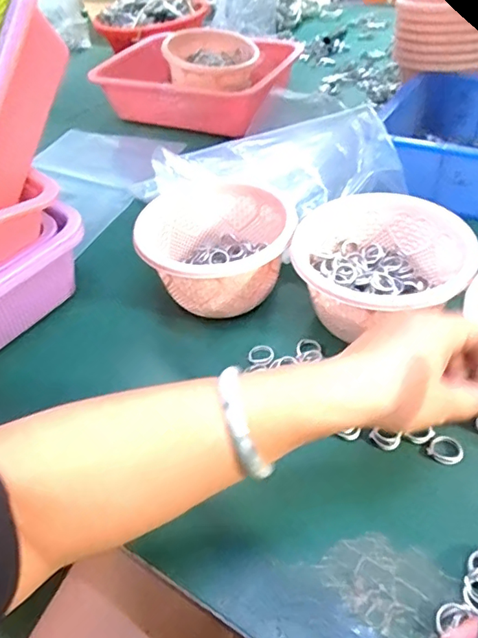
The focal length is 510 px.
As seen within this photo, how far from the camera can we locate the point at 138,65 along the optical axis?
2.849 ft

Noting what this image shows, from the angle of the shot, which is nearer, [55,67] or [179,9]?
[55,67]

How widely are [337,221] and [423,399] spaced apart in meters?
0.24

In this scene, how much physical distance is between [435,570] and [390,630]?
0.156 feet

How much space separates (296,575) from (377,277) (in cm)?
24.4

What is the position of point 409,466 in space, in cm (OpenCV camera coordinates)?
(12.7, 10.9, 37.5)

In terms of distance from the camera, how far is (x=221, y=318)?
0.50m

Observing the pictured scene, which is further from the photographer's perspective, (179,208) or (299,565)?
(179,208)

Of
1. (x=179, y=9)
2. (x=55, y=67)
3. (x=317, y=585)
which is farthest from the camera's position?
(x=179, y=9)

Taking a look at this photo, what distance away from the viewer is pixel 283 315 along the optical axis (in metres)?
0.50

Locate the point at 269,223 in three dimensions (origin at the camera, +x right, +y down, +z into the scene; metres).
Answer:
(0.031, -0.098, 0.520)

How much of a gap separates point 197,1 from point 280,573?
1071 millimetres

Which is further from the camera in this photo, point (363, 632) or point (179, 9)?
point (179, 9)

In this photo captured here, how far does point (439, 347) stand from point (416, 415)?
43 mm

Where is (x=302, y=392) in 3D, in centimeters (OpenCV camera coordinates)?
(3.6, 4.2, 28.9)

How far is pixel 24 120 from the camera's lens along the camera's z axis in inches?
17.02

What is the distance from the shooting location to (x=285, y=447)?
303mm

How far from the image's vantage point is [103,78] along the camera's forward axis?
80.6 cm

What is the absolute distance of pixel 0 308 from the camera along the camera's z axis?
0.45 m

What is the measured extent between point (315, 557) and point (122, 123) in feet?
2.49

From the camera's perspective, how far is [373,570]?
325mm

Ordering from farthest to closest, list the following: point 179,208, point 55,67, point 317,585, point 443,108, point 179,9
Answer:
point 179,9 > point 443,108 > point 179,208 > point 55,67 > point 317,585

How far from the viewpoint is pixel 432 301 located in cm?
38.1
